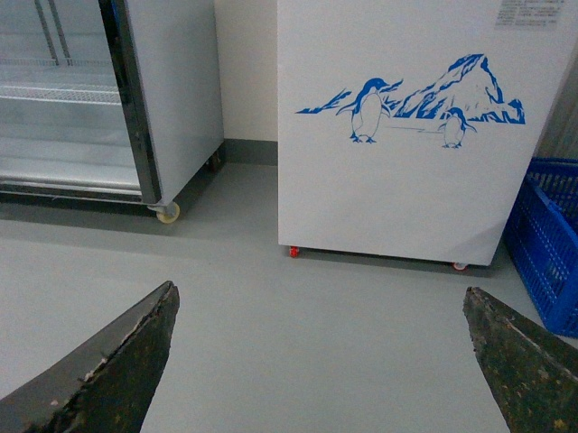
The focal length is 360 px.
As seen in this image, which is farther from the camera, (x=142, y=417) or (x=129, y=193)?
(x=129, y=193)

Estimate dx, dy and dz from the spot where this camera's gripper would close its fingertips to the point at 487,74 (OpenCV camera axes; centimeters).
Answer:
(33.9, -28.0, 52.5)

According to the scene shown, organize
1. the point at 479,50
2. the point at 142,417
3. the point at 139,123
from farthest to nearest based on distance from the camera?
the point at 139,123, the point at 479,50, the point at 142,417

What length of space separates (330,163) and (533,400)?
28.26 inches

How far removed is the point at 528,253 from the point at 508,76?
430 mm

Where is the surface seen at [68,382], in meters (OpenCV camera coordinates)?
(-0.039, 0.028, 0.063)

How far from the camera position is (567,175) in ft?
3.070

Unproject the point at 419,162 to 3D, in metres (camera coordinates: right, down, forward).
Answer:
(0.269, -0.121, 0.739)

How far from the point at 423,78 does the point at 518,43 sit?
155 mm

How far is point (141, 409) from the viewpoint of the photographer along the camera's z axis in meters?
0.082

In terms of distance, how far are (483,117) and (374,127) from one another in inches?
7.86

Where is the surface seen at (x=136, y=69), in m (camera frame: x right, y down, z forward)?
(-0.318, -0.318, 0.749)

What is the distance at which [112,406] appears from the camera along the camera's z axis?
70 mm

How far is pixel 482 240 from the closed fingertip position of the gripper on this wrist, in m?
0.830

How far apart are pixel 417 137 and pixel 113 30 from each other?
64.4cm

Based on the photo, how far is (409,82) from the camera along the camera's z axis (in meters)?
0.656

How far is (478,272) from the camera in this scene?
892 mm

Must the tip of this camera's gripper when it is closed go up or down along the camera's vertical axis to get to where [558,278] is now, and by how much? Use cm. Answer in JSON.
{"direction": "down", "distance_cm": 9.4}

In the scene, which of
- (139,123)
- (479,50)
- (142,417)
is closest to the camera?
(142,417)

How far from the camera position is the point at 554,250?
74.2 cm

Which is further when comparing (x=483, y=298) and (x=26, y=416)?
(x=483, y=298)

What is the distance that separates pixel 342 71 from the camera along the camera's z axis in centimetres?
66.8

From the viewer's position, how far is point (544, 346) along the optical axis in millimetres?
74

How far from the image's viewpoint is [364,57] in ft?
2.129

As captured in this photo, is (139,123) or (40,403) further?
(139,123)

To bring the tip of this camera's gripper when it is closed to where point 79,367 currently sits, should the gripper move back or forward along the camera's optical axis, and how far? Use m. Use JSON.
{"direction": "back", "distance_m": 0.035}

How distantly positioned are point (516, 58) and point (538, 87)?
0.067 meters
